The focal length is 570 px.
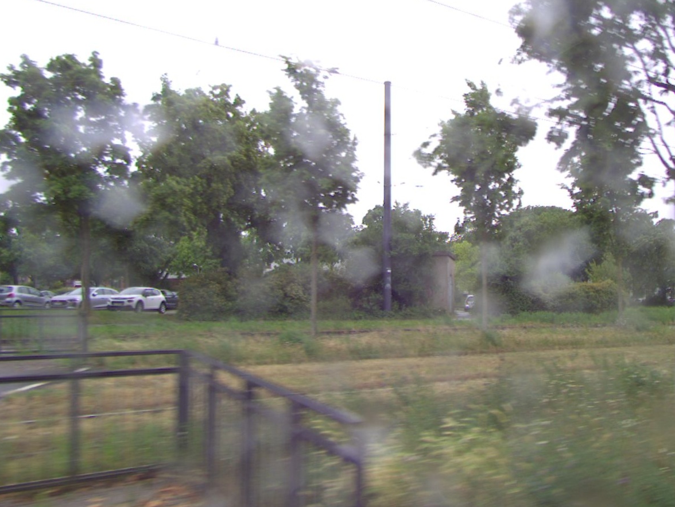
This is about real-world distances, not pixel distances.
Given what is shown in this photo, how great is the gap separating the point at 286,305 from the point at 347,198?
40.4 feet

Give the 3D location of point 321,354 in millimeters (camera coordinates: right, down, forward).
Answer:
(-332, 2053, 11965)

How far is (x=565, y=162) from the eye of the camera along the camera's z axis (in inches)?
221

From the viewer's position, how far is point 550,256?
188 feet

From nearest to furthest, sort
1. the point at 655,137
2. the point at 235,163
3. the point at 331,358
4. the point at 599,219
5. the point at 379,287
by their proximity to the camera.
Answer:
the point at 655,137
the point at 331,358
the point at 599,219
the point at 235,163
the point at 379,287

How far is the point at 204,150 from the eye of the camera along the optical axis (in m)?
26.3

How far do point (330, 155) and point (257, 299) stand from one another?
1276 cm

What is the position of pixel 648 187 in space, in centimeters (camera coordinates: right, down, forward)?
(315, -64, 551)

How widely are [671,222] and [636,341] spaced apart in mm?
11807

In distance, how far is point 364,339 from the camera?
12832mm

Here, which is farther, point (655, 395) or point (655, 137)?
point (655, 395)

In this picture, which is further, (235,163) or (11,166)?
(235,163)

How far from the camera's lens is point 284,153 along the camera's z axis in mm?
14902

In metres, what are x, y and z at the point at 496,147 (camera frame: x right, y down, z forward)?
(1.67, -1.07, 5.88)

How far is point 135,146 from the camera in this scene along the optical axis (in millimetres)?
22939

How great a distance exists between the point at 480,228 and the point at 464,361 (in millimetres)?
7136

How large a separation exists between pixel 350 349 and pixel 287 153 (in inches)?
210

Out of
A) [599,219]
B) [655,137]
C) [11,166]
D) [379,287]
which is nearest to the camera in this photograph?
[655,137]

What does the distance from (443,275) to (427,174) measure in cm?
2386

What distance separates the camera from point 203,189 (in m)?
25.0

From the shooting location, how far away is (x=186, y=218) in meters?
22.6

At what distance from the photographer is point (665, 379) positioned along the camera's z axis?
5.63m

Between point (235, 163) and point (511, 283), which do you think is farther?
point (511, 283)
